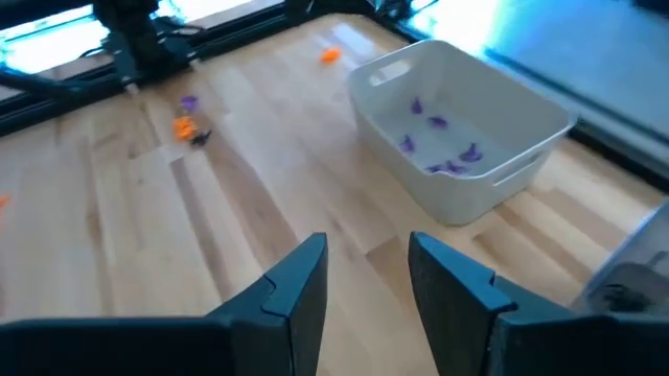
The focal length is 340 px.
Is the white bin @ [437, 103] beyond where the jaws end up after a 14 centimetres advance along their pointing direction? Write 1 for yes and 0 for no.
1

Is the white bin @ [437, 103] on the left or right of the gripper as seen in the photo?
right

